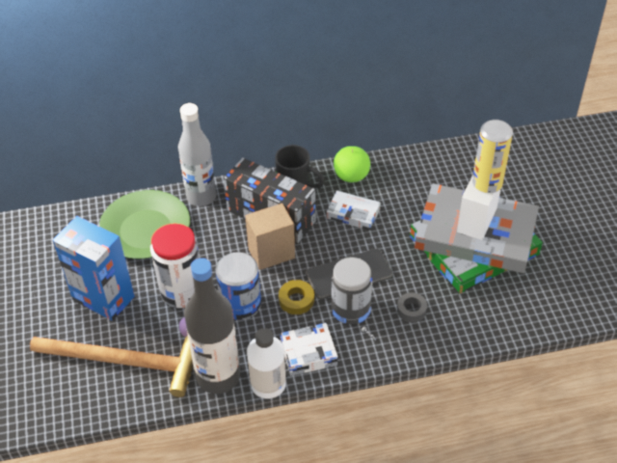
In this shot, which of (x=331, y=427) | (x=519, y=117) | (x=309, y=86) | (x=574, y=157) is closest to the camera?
(x=574, y=157)

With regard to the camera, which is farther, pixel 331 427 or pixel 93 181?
pixel 331 427

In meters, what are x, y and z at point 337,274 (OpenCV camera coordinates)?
(0.051, 0.074, 1.667)

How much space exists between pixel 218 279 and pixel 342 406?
1.02 m

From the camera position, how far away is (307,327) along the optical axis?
1.70 m

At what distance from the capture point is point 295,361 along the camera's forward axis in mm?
1654

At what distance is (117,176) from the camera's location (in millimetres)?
2233

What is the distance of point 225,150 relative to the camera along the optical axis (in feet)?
7.37

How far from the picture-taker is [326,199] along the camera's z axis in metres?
1.94

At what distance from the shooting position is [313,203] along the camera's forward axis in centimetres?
184.5

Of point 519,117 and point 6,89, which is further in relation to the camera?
point 519,117

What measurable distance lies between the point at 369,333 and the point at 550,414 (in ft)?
3.45

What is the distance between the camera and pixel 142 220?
6.235 ft

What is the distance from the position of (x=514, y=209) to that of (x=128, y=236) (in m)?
0.74

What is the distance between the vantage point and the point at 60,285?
1803mm

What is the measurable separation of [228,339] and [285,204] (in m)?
0.34

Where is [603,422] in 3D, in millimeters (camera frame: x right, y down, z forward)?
(776, 502, 2552)
